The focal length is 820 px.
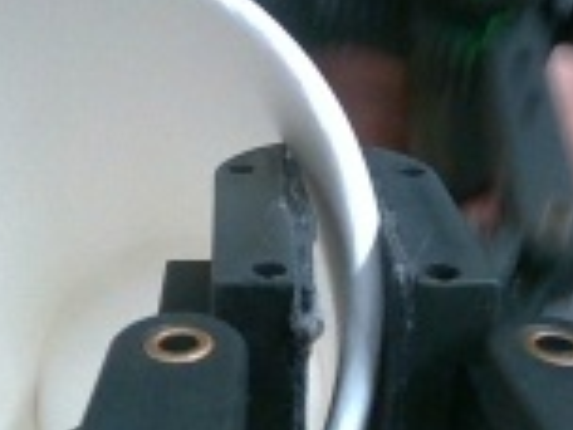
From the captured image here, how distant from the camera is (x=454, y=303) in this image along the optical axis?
0.264ft

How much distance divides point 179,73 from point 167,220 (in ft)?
0.121

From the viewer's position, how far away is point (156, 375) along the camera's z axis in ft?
0.224

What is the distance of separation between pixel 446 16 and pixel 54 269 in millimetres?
96

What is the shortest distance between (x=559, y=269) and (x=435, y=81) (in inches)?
1.89

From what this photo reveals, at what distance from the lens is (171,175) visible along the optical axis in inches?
6.31

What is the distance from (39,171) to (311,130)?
0.081m

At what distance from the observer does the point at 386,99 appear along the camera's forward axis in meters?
0.180

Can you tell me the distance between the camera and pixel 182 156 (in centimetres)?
15.6

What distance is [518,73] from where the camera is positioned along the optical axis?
5.86 inches

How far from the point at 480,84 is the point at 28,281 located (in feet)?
0.328

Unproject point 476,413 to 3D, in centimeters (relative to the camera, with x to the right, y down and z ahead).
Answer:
(1.8, 1.9, 7.9)

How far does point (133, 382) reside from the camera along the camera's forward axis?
67mm

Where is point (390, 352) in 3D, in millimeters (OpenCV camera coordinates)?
(10, 14, 84)

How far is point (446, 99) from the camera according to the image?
0.160 meters

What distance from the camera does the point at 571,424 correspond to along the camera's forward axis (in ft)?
0.213

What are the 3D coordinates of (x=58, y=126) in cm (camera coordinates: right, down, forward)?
(-4.5, -1.8, 15.9)
